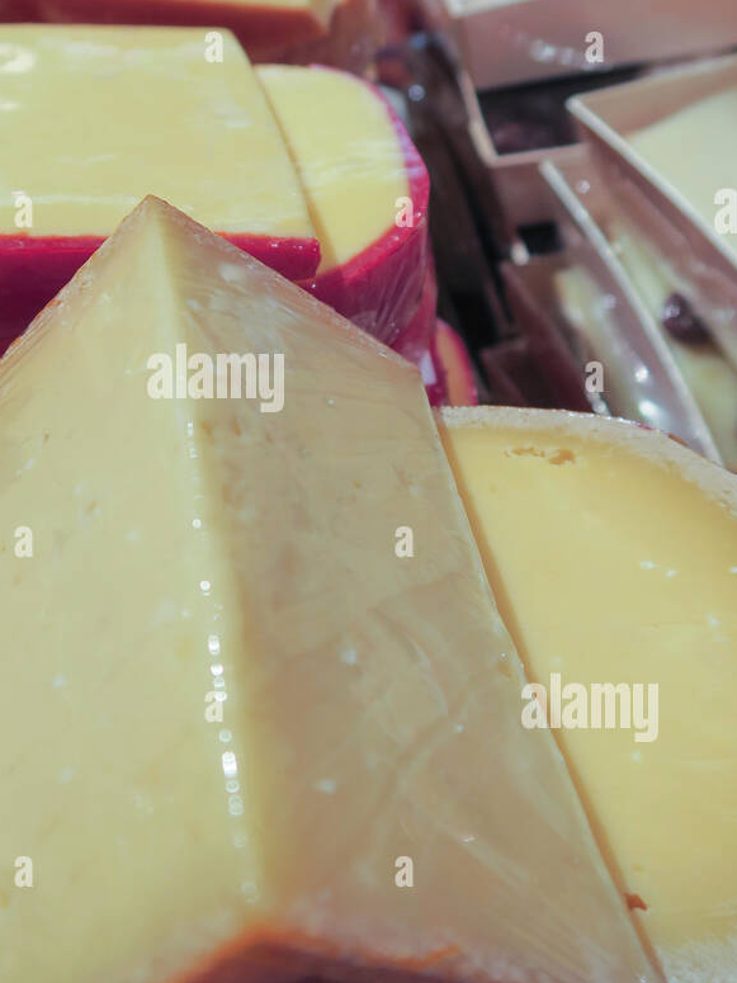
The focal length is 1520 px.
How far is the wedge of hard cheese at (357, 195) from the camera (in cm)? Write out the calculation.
Edge pixels: (340, 71), (408, 359)
Real size ≈ 9.2 cm
Apparent size = √((408 - 340)² + (359 - 71)²) = 296 px
Distance from the camera = focal length × real size / apparent size = 1520 × 9.2 / 296 = 47.2 cm
